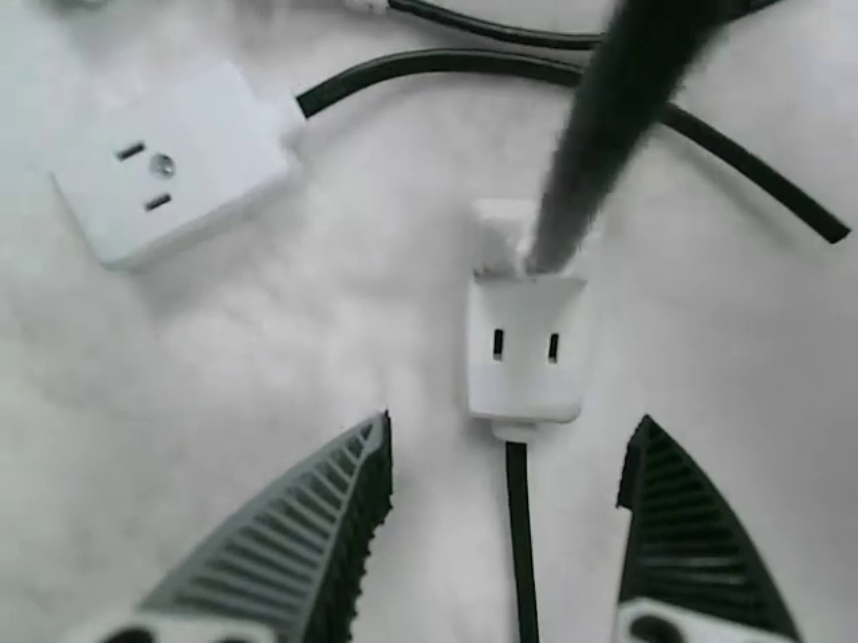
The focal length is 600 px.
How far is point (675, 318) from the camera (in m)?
0.147
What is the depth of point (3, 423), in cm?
17.7
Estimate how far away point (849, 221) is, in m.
0.138
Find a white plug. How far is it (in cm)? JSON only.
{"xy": [177, 161], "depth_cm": 13.6}
